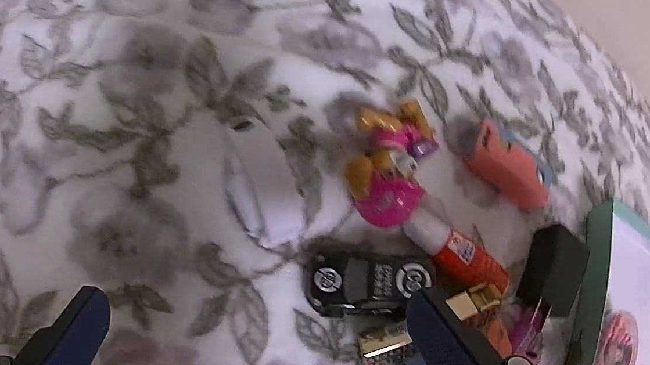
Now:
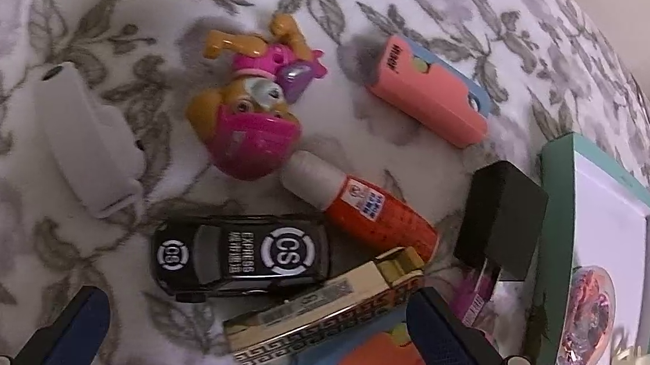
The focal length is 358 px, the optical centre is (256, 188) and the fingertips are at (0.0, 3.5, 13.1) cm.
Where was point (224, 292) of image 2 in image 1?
[361, 310]
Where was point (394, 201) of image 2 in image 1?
[480, 250]
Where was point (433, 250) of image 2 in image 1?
[505, 289]
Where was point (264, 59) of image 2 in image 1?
[399, 135]
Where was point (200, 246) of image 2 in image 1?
[350, 274]
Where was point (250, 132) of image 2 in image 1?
[394, 193]
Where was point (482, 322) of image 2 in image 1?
[533, 349]
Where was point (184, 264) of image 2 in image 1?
[337, 288]
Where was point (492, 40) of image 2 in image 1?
[555, 119]
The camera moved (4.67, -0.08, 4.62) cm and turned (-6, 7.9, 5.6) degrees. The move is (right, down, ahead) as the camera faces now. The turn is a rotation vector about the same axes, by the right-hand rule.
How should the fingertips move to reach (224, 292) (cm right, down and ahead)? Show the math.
Match in image 1: (361, 310)
Lens distortion: too large to triangulate
Depth ≈ 13.1 cm
Right of the camera = (x - centre x) * depth / focal length = (224 - 256) * 13.1 / 358 = -1.2 cm
Down from the camera = (y - centre y) * depth / focal length = (292 - 188) * 13.1 / 358 = 3.8 cm
From the fingertips = (right, down, depth) - fingertips = (-1.2, 3.8, 13.1) - (0.0, 3.5, 13.1) = (-1.2, 0.3, 0.0) cm
Between the fingers? yes
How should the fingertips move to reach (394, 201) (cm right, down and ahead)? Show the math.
Match in image 1: (480, 250)
Lens distortion: too large to triangulate
Depth ≈ 14.7 cm
Right of the camera ≈ 6.0 cm
Down from the camera ≈ 0.6 cm
From the fingertips = (right, down, depth) - fingertips = (6.0, 0.6, 14.7) - (0.0, 3.5, 13.1) = (6.0, -2.9, 1.6) cm
Between the fingers? no
